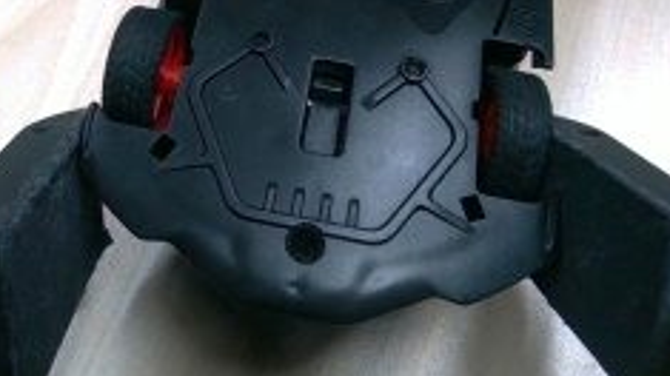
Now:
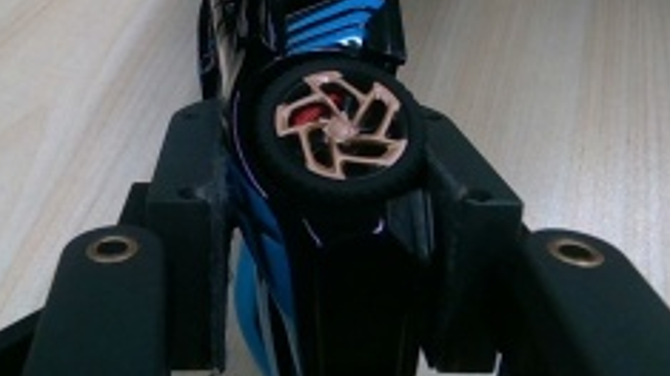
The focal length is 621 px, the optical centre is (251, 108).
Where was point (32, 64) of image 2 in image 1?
out of view
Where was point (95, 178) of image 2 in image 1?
hidden
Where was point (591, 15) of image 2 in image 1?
out of view
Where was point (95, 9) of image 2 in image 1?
out of view
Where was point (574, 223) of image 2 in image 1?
out of view
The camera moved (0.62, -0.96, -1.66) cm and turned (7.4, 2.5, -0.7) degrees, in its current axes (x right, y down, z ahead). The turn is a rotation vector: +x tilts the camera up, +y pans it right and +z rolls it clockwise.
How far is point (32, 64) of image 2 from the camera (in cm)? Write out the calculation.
Match in image 1: out of view, so can't triangulate
Depth by eye ≈ 17.8 cm
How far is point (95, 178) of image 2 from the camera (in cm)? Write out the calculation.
Match in image 1: hidden, so can't triangulate
Depth by eye ≈ 15.4 cm
